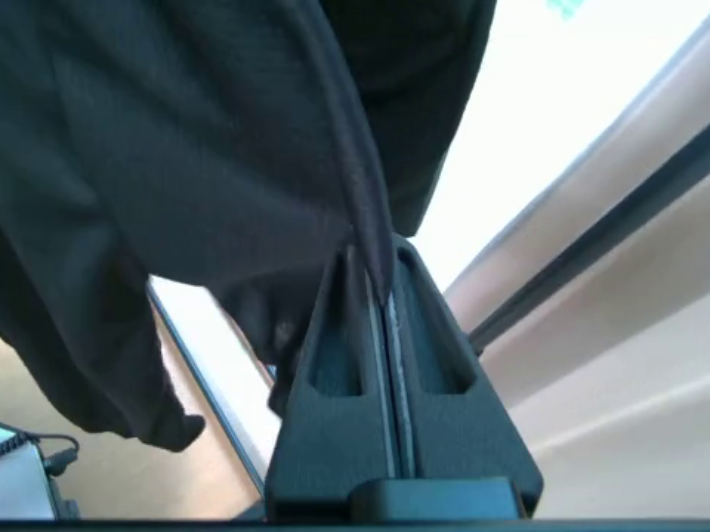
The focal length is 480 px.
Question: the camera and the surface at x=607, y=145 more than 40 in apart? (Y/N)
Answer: N

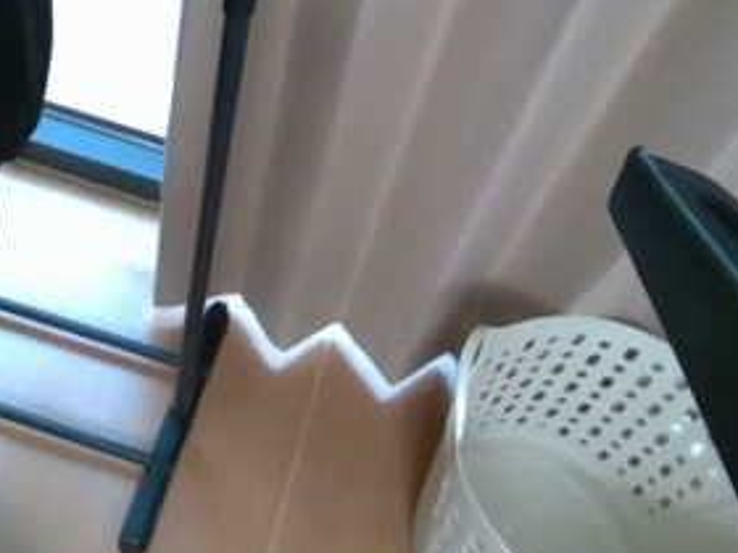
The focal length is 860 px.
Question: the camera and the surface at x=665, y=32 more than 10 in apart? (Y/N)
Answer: Y

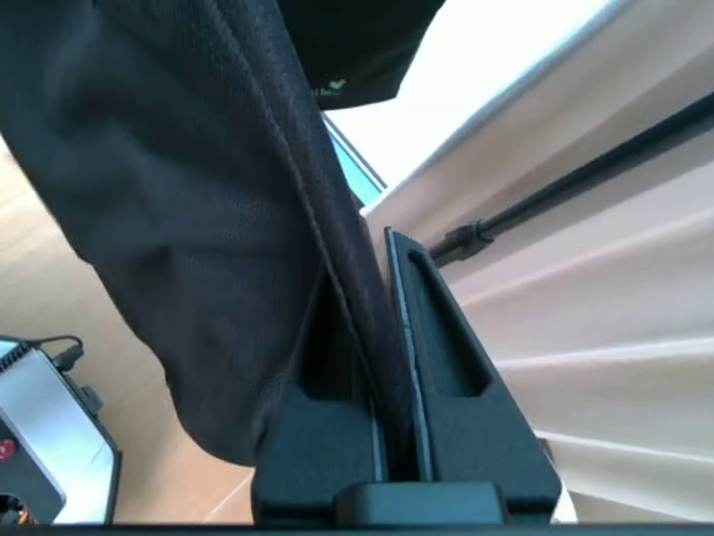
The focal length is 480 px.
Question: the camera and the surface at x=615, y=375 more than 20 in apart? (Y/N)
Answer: Y

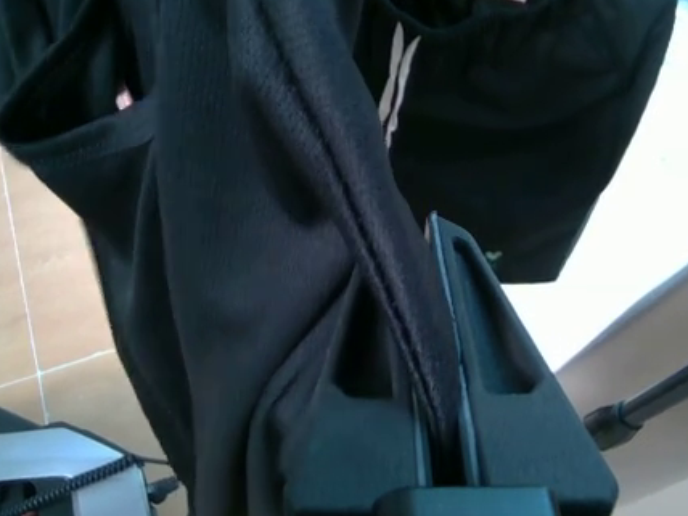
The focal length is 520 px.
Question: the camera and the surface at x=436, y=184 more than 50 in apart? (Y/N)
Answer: N

